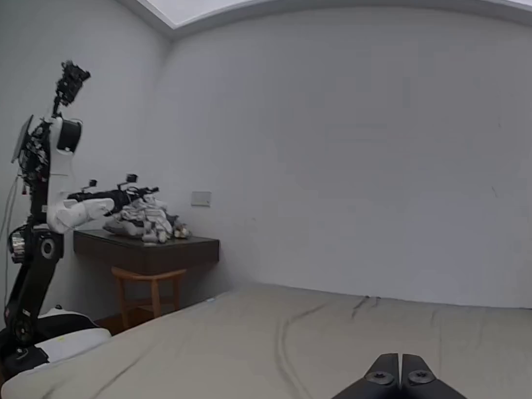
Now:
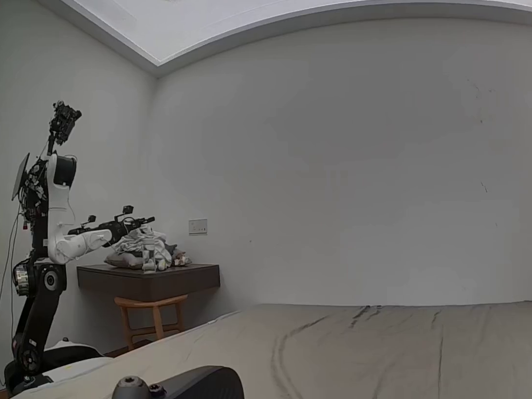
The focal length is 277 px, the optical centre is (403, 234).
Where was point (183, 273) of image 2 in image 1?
[183, 247]
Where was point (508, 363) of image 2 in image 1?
[504, 372]
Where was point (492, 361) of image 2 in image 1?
[489, 368]
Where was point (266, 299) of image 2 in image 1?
[266, 278]
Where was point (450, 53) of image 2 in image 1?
[477, 53]
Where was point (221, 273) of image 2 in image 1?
[221, 248]
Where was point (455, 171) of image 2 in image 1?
[468, 173]
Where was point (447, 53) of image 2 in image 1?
[474, 52]
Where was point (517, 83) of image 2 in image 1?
out of view
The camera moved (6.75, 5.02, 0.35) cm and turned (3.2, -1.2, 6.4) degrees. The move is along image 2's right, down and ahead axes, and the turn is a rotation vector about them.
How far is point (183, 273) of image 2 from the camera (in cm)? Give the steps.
In image 1: (183, 247)
Lens distortion: too large to triangulate
Depth by eye ≈ 117.6 cm
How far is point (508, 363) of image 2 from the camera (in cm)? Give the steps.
In image 1: (504, 372)
Lens distortion: too large to triangulate
Depth by eye ≈ 70.3 cm
